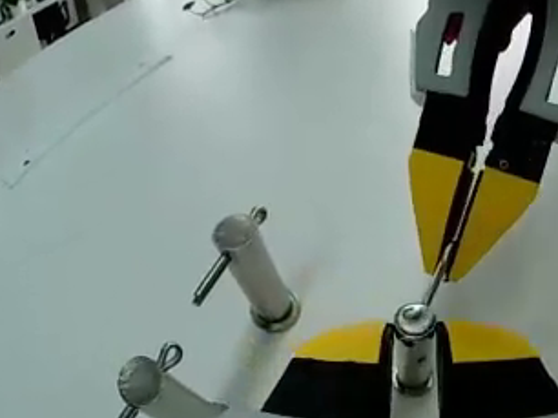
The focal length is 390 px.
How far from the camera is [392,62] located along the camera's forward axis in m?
0.377

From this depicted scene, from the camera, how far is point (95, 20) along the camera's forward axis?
0.884 metres

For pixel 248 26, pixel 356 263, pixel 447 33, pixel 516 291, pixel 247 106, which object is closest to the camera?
pixel 447 33

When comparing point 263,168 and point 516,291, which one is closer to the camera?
point 516,291

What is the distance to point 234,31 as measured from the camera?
0.543m

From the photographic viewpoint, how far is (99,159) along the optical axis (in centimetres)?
35.3

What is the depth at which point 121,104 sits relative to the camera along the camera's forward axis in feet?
1.415

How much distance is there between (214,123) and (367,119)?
142 millimetres

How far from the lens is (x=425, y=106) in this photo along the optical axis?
0.432ft

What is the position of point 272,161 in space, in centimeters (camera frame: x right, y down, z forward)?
(-0.5, -3.5, 29.4)

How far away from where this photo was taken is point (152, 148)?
13.61 inches

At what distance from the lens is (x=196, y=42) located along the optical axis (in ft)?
1.766

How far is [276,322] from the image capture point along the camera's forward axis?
0.193m

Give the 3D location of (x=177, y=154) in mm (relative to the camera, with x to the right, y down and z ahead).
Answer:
(-90, -44, 330)

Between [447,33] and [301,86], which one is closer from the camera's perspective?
[447,33]

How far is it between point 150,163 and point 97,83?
0.279 metres

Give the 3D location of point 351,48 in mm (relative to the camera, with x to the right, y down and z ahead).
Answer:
(78, -188, 422)

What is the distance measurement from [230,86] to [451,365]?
0.374 meters

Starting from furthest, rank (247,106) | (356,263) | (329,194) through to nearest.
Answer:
1. (247,106)
2. (329,194)
3. (356,263)

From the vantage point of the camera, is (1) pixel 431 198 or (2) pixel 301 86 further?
(2) pixel 301 86

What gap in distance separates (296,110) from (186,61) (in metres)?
0.232

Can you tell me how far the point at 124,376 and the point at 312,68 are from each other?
359mm
